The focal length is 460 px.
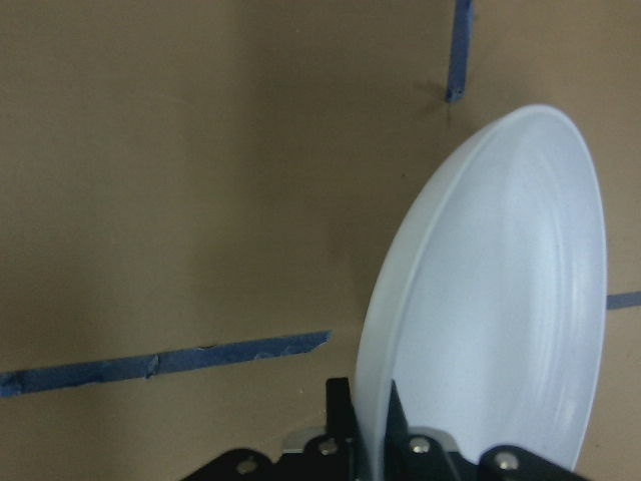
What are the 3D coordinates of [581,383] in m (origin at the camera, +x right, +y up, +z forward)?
(0.146, -0.080, 0.263)

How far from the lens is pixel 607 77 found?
249mm

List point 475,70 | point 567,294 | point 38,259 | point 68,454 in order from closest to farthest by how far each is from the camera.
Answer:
1. point 38,259
2. point 68,454
3. point 475,70
4. point 567,294

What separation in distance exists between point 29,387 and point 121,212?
3.07 inches

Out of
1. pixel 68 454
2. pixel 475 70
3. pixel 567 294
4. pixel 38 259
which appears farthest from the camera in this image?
pixel 567 294

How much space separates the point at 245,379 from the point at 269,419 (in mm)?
26

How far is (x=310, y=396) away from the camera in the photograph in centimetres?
22.8

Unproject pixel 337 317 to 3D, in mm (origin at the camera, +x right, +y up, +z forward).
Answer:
(7, -36, 222)

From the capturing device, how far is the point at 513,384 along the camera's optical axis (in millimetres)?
244

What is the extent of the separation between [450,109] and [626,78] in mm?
116

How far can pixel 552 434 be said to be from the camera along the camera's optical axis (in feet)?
0.84

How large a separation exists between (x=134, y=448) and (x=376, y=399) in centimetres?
13.1

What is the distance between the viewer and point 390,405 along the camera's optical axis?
0.447ft

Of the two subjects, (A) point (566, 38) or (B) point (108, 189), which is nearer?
(B) point (108, 189)

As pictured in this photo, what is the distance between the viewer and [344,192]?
209 millimetres

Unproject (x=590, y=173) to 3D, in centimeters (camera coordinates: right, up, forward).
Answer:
(13.6, 3.5, 23.6)

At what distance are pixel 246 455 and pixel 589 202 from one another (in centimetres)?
21.5

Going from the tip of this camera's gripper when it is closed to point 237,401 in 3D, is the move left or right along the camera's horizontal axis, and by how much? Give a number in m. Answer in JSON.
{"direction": "left", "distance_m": 0.052}

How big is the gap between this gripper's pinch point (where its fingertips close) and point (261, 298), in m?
0.07

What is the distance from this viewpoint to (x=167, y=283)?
0.19 metres

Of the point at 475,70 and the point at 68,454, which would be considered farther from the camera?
the point at 475,70

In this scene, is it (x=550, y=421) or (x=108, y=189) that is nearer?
(x=108, y=189)

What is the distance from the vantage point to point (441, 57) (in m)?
0.21

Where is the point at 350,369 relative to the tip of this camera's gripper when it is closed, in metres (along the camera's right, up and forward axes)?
(0.001, -0.006, 0.071)

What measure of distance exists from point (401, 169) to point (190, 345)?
123 millimetres

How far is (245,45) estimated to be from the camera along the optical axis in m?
0.18

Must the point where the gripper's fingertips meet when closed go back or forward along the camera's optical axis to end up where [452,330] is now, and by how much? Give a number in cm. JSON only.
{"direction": "forward", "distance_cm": 5.0}
